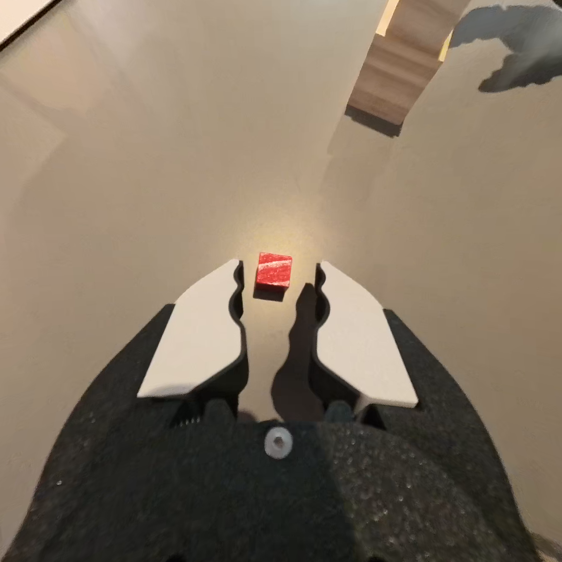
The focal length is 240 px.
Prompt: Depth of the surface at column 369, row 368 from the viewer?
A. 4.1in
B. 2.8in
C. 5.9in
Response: B.

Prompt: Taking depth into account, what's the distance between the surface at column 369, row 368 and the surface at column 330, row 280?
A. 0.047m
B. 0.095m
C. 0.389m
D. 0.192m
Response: A.

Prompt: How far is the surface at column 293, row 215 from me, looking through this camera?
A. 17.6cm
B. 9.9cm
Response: A.

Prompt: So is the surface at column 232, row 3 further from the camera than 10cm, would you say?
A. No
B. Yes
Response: B.

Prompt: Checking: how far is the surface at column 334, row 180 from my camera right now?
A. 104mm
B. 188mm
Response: B.

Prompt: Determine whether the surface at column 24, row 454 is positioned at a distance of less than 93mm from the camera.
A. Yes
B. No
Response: B.

